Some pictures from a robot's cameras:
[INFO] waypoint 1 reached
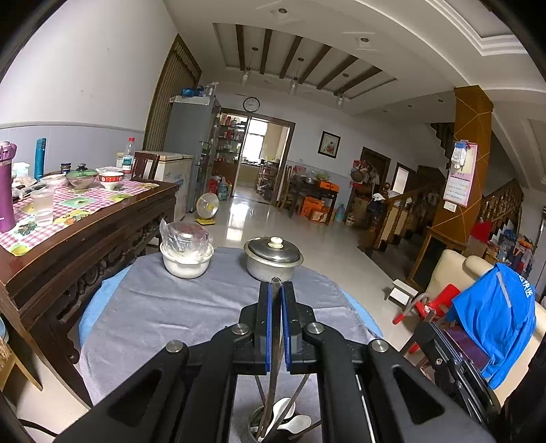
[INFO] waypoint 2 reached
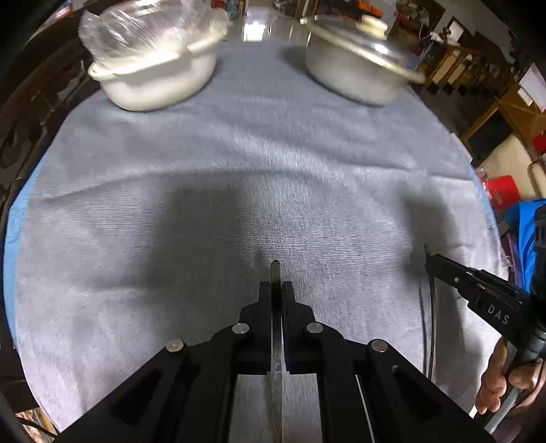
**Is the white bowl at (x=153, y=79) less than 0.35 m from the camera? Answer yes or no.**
Yes.

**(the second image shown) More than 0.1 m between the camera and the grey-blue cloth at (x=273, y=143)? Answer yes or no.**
Yes.

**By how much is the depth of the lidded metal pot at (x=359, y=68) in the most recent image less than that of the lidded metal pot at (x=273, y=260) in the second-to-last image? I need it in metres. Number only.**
0.48

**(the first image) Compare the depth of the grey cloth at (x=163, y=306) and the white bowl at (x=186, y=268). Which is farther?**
white bowl

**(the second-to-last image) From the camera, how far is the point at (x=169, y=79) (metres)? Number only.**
2.04

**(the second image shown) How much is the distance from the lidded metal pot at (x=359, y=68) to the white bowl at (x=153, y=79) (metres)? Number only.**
0.27

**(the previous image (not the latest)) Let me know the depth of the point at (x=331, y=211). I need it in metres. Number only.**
4.43

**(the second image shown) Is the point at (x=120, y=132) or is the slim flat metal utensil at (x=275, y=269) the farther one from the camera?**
point at (x=120, y=132)

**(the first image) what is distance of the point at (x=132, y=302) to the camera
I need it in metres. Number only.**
0.45

